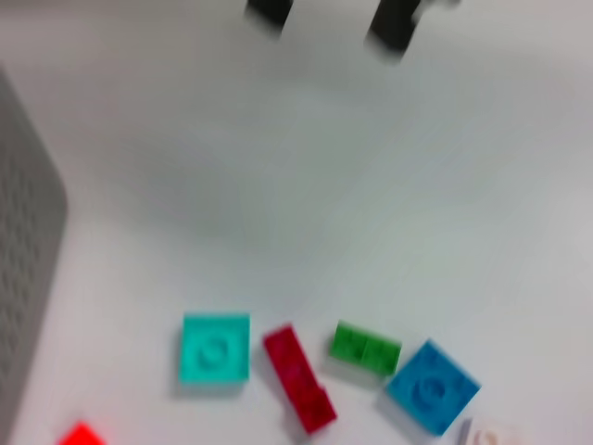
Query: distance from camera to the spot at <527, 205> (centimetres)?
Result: 31.5 centimetres
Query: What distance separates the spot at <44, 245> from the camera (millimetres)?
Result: 254 millimetres
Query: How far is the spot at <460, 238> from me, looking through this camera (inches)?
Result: 12.0 inches
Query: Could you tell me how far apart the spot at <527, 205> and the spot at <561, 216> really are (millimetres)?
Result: 19 millimetres
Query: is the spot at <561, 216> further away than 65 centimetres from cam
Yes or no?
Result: no
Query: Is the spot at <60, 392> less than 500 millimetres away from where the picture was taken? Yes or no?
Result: yes
